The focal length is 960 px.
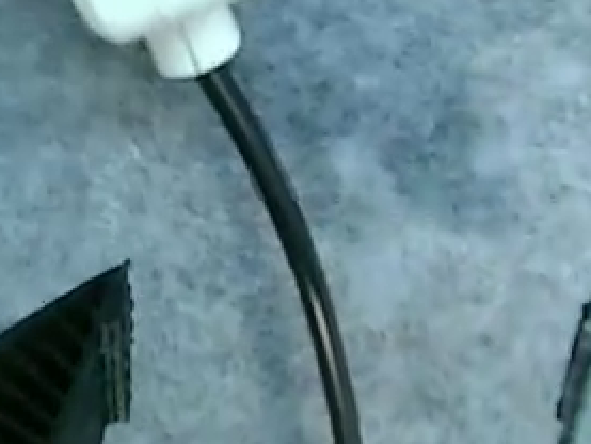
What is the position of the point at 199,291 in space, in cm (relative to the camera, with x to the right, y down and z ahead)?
(-1.4, 1.0, 14.4)

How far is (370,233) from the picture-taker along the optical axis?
0.139 m

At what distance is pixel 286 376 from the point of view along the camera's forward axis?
0.151m

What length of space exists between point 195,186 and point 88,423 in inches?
1.49

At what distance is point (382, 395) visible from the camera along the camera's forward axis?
152mm

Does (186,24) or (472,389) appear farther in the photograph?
(472,389)

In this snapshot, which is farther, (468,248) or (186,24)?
(468,248)

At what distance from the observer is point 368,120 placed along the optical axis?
0.130 meters

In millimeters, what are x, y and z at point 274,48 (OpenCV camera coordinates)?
(-3, -23, 125)

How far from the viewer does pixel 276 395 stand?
153 millimetres

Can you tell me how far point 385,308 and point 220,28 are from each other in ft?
0.184

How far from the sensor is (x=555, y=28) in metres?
0.125

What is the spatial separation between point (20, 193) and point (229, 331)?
0.124ft

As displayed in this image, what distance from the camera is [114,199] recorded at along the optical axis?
0.136m

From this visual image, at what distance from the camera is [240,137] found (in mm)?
118

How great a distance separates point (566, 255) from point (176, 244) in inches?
2.16

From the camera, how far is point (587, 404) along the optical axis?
0.351ft

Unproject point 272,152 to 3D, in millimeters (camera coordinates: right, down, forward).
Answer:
(-3, -9, 121)

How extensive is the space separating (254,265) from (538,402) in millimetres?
48
